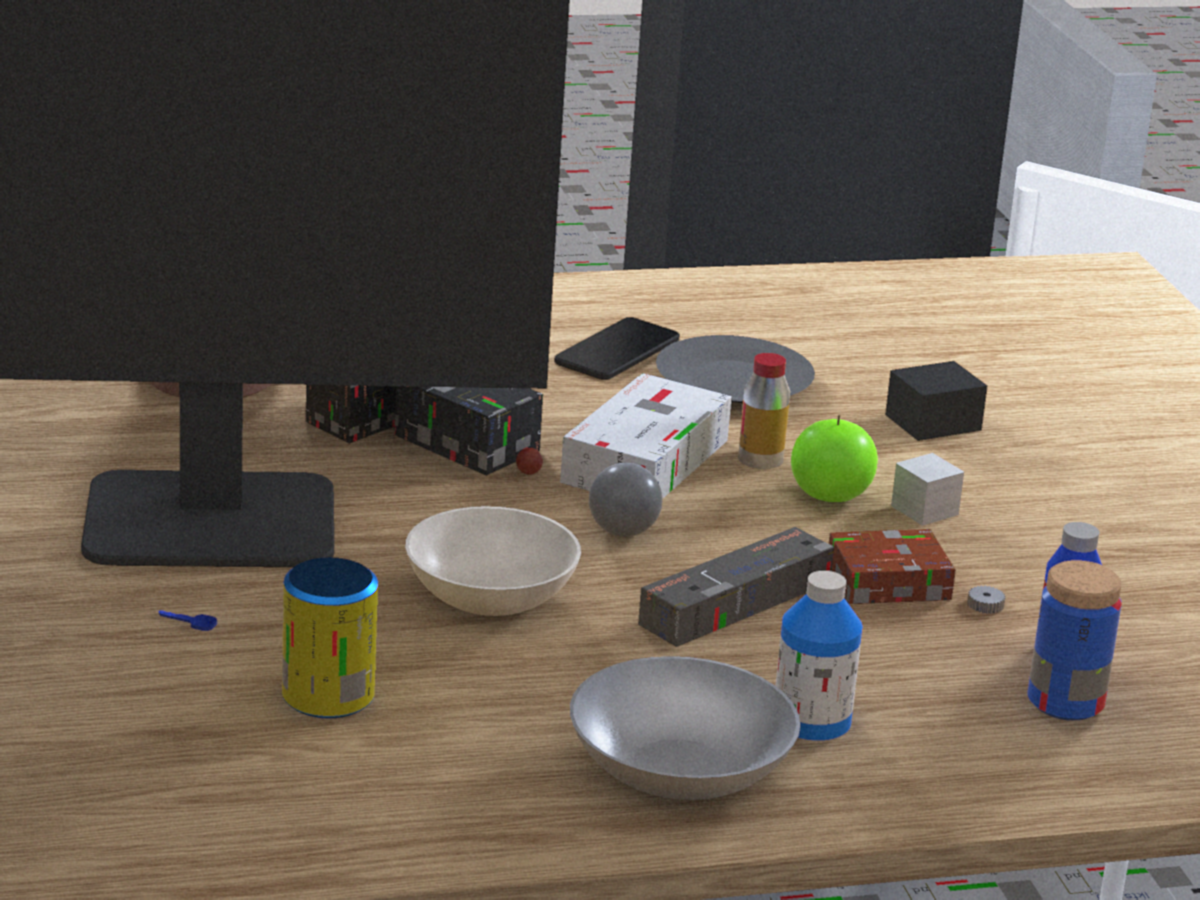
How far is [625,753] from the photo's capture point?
2.226 m

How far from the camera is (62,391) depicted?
2.766 metres

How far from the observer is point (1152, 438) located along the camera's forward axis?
2.823 metres

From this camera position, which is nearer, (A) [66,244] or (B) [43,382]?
(A) [66,244]

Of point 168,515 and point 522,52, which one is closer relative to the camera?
point 522,52

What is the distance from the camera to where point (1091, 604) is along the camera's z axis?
227.1 centimetres

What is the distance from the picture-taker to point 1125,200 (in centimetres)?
375.0

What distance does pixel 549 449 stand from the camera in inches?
106.96

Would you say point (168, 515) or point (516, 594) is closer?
point (516, 594)

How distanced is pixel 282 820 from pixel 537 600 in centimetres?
35.9

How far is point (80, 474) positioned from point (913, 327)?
3.058ft

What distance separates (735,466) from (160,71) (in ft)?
2.275

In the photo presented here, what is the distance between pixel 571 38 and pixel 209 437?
14.938 feet

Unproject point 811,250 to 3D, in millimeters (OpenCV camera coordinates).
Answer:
(295, -278, 3957)

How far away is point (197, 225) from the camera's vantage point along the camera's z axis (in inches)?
94.90

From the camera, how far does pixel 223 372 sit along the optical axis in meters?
2.473

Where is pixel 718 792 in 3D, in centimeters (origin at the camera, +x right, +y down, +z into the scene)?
(8.9, 25.8, 214.2)
